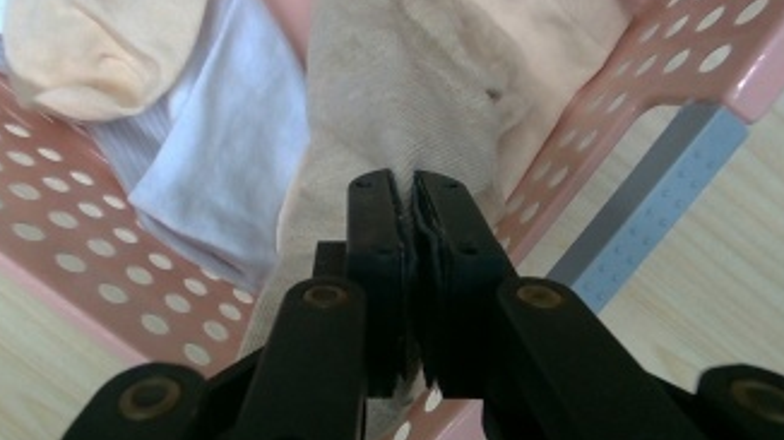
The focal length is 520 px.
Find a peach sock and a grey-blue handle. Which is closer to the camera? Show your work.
Peach sock: pixel (107, 3), depth ≈ 18.2 cm
Grey-blue handle: pixel (648, 212), depth ≈ 12.7 cm
Depths: 12.7 < 18.2
Answer: grey-blue handle
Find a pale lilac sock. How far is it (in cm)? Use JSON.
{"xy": [220, 121], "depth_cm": 18.2}
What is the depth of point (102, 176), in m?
0.204
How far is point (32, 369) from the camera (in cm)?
22.9
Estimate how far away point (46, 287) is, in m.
0.137
